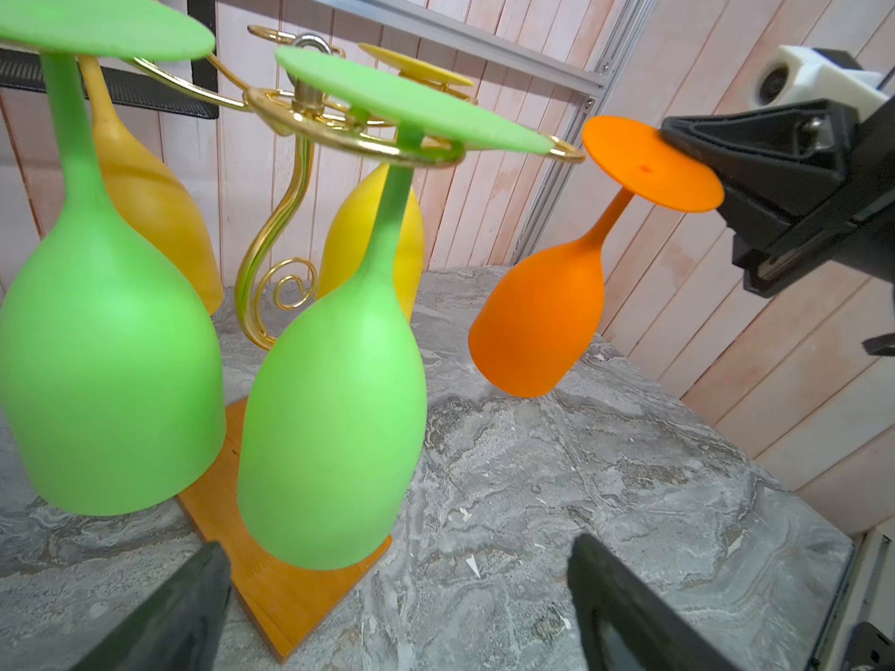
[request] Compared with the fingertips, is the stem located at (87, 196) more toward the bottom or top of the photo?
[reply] The stem located at (87, 196) is closer to the top edge than the fingertips.
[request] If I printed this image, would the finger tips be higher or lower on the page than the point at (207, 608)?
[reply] The finger tips are higher in the image.
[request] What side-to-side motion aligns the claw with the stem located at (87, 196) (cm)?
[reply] 10.0 centimeters left or so.
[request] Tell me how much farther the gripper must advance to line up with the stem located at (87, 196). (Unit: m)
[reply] About 0.067 meters along the axis.
